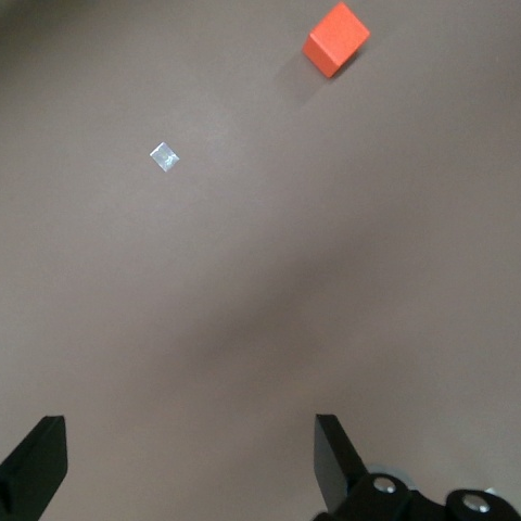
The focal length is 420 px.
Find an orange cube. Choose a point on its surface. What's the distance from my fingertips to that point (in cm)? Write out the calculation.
Where the fingertips would meet: pixel (191, 424), depth ≈ 16.4 cm
Orange cube: pixel (339, 35), depth ≈ 47.2 cm
Ahead = object depth − fingertip depth = 47.2 − 16.4 = 30.8 cm
Right of the fingertips ≈ 14.7 cm
Down from the fingertips ≈ -32.2 cm
Total distance = √(ahead² + right² + down²) = √(30.8² + 14.7² + (-32.2)²) = 46.9 cm
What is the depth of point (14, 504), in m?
0.11
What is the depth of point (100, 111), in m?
0.52
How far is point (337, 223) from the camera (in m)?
0.54
